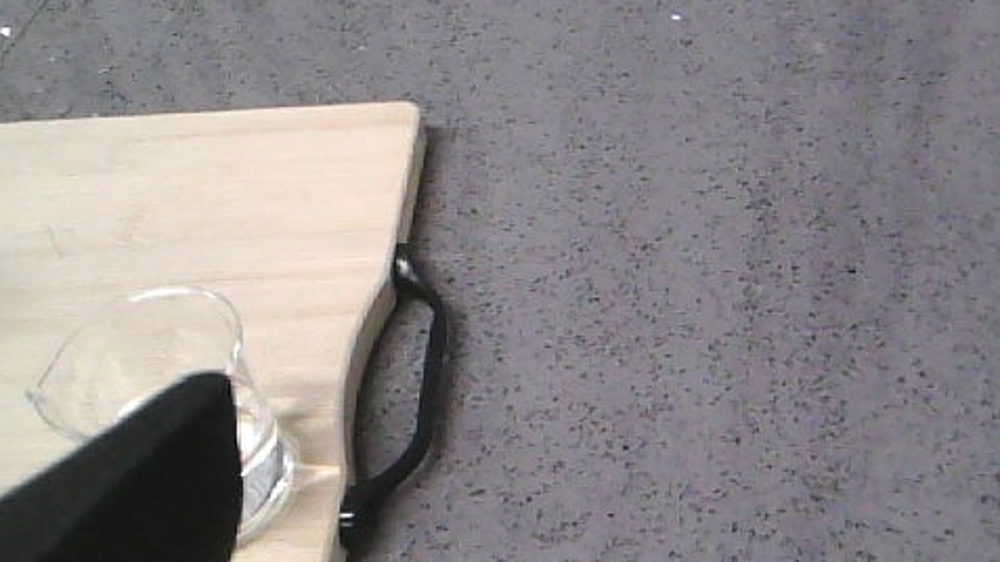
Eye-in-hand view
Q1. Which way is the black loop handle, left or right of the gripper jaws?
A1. Left.

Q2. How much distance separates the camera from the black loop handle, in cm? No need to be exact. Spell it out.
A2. Thirty centimetres.

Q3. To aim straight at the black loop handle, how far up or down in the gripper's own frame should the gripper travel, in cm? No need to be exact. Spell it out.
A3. Twelve centimetres down.

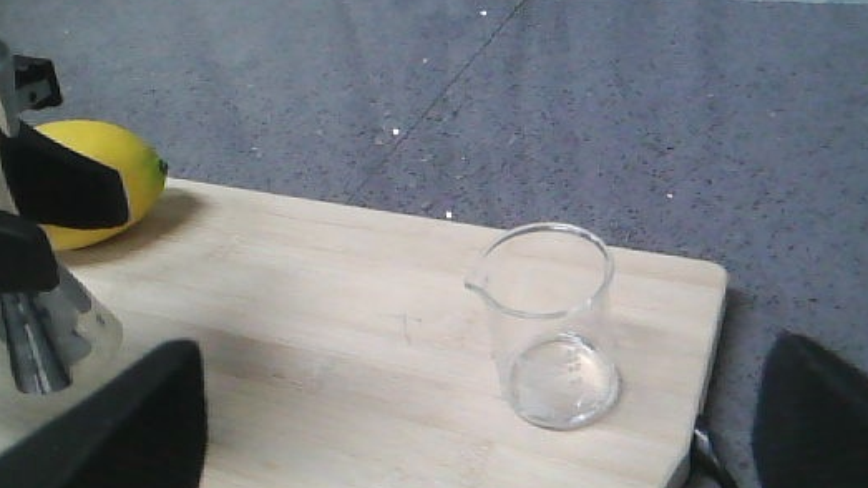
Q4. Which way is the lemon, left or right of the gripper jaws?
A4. Left.

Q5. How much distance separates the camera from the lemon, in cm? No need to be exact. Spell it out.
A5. Forty centimetres.

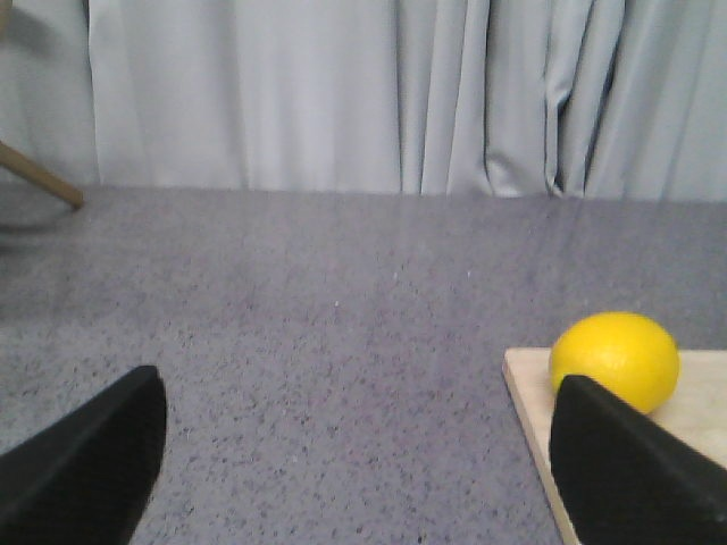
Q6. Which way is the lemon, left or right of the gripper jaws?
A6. Right.

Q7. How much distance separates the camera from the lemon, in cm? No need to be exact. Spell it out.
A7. Thirty-three centimetres.

